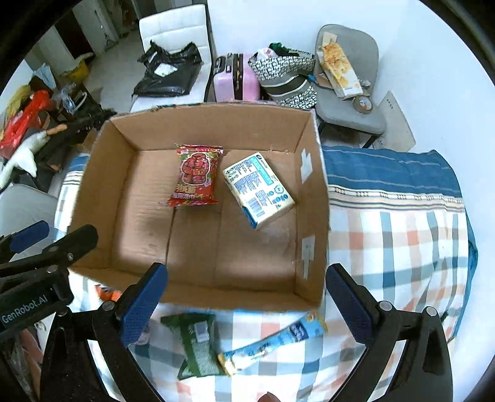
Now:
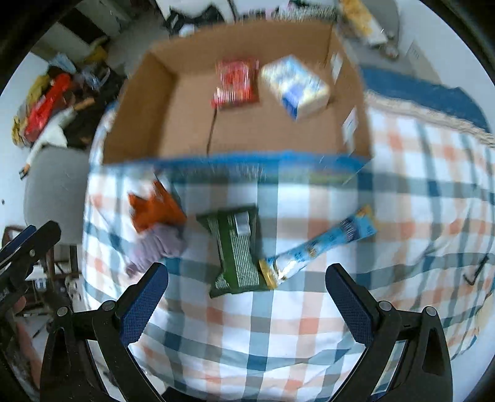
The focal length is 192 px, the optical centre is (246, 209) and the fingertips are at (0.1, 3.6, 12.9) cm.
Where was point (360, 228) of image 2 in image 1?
[309, 331]
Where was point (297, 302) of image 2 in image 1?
[253, 382]
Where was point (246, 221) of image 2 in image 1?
[205, 329]
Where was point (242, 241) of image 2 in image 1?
[202, 346]
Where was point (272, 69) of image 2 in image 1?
[234, 173]
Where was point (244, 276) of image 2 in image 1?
[205, 370]
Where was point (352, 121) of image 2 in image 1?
[310, 247]
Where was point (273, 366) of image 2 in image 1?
out of view
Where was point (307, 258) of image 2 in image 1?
[260, 356]
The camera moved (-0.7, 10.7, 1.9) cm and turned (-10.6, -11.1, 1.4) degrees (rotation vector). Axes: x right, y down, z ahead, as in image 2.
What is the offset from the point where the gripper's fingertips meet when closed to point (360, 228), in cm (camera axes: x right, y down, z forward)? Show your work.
Match in image 1: (309, 331)
Lens distortion: too large to triangulate
Depth by eye ~ 21.4 cm
Right of the camera ~ 14.8 cm
Down from the camera ~ 2.4 cm
Offset = (right, down, depth) - fingertips = (14.8, 2.4, 21.4) - (0.1, 3.6, 12.9) = (14.7, -1.2, 8.5) cm
Would closing now pinch that exact spot? no
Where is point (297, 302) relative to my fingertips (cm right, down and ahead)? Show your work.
Match in image 1: (253, 382)
Lens distortion: too large to triangulate
Depth by eye ~ 22.6 cm
Right of the camera ~ 6.8 cm
Down from the camera ~ 12.3 cm
Offset = (right, down, depth) - fingertips = (6.8, 12.3, 22.6) - (0.1, 3.6, 12.9) = (6.7, 8.7, 9.7) cm
Would closing now pinch that exact spot? no
